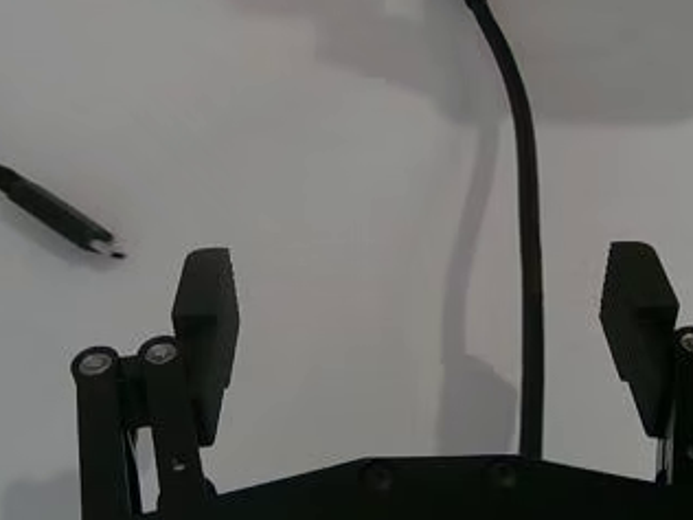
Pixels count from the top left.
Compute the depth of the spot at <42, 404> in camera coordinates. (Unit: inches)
About 8.2 in
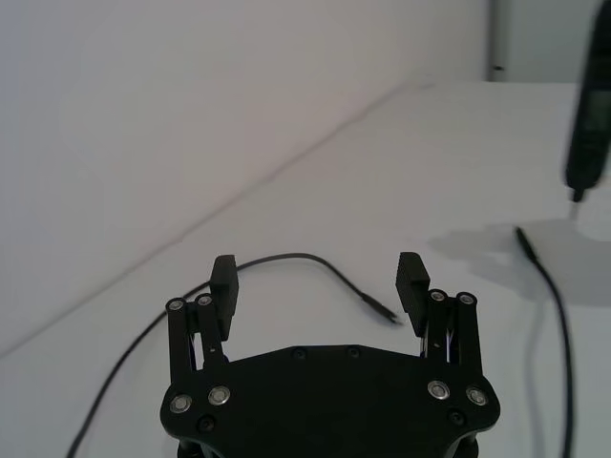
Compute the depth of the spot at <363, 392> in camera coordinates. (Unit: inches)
About 3.9 in
